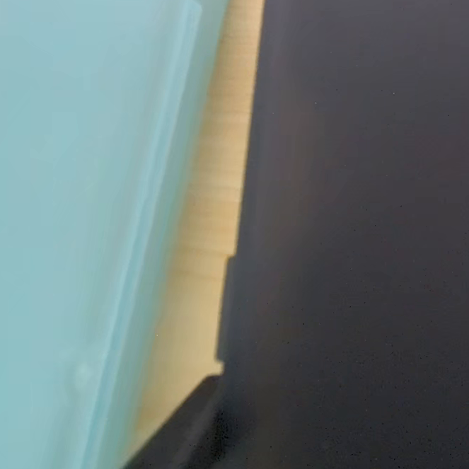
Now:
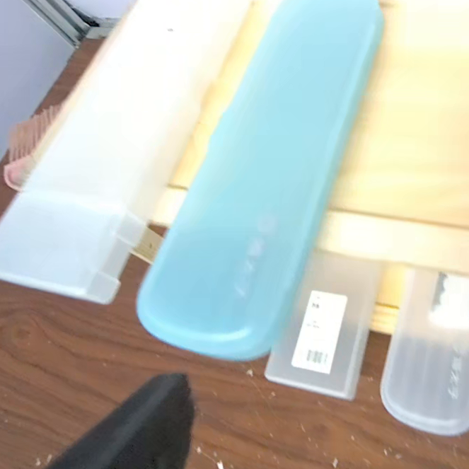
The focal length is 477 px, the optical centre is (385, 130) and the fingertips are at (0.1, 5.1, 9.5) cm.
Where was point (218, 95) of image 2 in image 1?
out of view
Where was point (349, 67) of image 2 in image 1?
[146, 108]
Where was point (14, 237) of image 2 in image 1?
out of view
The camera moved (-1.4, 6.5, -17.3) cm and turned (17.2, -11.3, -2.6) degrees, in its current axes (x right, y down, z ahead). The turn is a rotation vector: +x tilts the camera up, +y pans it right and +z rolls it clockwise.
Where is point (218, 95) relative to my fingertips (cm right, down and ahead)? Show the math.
Same point in image 1: out of view, so can't triangulate
Estimated depth ≈ 31.1 cm
Right of the camera = (x − centre x) × depth ÷ focal length = (218 − 385) × 31.1 ÷ 477 = -10.9 cm
Down from the camera = (y − centre y) × depth ÷ focal length = (95 − 130) × 31.1 ÷ 477 = -2.3 cm
From the fingertips = (right, down, depth) − fingertips = (-10.9, -2.3, 31.1) − (0.1, 5.1, 9.5) = (-11.0, -7.4, 21.6) cm
Is that point where the fingertips would close? no
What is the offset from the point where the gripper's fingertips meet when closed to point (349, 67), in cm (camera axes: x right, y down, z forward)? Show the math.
Same point in image 1: (146, 108)
Lens distortion: small
With the camera's turn undone = (146, 108) rotated by (-17.2, 11.3, 2.6) degrees = (248, 242)
Parallax in y = 242 − 67 = 175 px
Pixels from centre = 242 − 130 = 112 px
Depth = (focal length × move down − pixels from centre × move ahead) ÷ parallax = (477 × 6.5 − 112 × (-17.3)) ÷ 175 = (3100.5 − (-1937.6)) ÷ 175 = 5038.1 ÷ 175 = 28.8 cm
Right of the camera ≈ -2.2 cm
Down from the camera ≈ -3.5 cm
From the fingertips = (right, down, depth) − fingertips = (-2.2, -3.5, 28.8) − (0.1, 5.1, 9.5) = (-2.3, -8.6, 19.3) cm
Is that point where the fingertips would close? no
